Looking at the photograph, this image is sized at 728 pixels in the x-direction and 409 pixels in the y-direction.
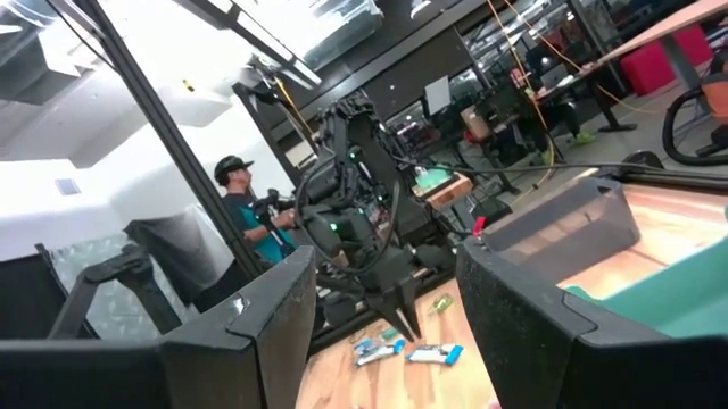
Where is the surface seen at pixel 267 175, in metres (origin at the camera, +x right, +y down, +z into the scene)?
(-0.752, -0.203, 2.944)

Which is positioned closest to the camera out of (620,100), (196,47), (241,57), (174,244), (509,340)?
(509,340)

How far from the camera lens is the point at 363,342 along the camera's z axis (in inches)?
27.77

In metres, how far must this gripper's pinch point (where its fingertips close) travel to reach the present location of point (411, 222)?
0.621

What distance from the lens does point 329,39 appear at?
4.110m

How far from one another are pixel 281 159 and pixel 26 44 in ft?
5.652

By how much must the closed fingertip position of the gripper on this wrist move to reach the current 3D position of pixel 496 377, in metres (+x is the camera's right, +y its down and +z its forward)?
(0.021, 0.023, -0.023)

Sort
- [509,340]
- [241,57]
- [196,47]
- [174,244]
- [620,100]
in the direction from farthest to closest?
[620,100], [241,57], [174,244], [196,47], [509,340]

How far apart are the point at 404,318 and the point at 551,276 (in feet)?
0.698

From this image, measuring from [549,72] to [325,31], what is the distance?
8.123 ft

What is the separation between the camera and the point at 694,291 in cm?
33.3

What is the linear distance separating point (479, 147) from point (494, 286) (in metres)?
4.475

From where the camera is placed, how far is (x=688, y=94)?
2744mm

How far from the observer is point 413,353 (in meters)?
0.565

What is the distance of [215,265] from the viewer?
11.024 ft

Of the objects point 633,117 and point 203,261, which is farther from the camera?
point 633,117

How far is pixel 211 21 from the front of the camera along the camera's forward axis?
2142 mm

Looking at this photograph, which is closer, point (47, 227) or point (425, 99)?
point (47, 227)

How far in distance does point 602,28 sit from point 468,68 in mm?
1656

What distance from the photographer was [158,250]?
3.031m

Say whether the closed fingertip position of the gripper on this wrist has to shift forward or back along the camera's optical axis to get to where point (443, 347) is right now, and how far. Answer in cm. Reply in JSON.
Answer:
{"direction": "forward", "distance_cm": 42.7}

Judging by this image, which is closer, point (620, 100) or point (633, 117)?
point (633, 117)

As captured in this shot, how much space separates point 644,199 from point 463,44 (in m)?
4.304

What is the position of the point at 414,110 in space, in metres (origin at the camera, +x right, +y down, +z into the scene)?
(0.620, -1.085, 4.463)

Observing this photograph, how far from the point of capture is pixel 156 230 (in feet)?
10.297

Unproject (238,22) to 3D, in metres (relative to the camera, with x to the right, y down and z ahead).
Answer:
(-0.786, -1.129, 2.330)

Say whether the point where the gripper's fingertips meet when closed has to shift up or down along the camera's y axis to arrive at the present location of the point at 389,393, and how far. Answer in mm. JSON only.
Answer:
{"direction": "down", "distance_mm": 244}
